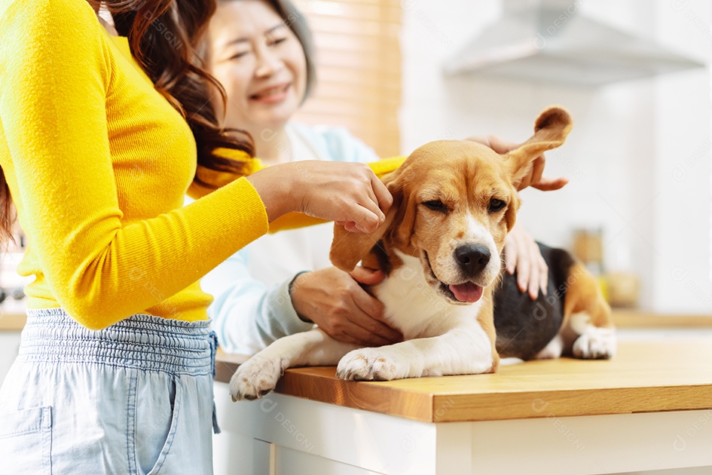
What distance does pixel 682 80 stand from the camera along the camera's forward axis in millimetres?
3360

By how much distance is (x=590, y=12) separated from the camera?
3260mm

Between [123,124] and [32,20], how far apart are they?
0.49 feet

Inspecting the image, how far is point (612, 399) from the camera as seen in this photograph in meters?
0.84

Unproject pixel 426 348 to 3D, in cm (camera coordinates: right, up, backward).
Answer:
(9, -14, -98)

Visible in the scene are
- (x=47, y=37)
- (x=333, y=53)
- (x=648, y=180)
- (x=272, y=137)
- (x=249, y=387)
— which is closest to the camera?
(x=47, y=37)

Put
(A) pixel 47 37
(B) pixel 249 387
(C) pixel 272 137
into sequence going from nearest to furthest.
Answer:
(A) pixel 47 37 < (B) pixel 249 387 < (C) pixel 272 137

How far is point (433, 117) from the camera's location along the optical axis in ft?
9.71

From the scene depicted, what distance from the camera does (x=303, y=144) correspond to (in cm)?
186

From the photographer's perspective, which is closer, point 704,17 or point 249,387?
point 249,387

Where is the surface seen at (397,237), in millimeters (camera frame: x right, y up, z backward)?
(58, 1, -1092)

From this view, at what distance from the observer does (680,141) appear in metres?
3.33

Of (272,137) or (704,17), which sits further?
(704,17)

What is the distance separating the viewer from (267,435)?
107 centimetres

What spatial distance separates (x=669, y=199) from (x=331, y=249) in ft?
8.58

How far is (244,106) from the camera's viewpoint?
180cm

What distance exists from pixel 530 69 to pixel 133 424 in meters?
2.42

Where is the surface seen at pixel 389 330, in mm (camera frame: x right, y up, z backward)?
(48, -133, -1121)

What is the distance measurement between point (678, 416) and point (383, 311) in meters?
0.41

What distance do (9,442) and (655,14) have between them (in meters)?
3.20

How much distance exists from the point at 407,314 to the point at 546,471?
0.33 m

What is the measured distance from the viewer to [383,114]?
2.86 m

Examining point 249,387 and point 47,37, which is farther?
point 249,387
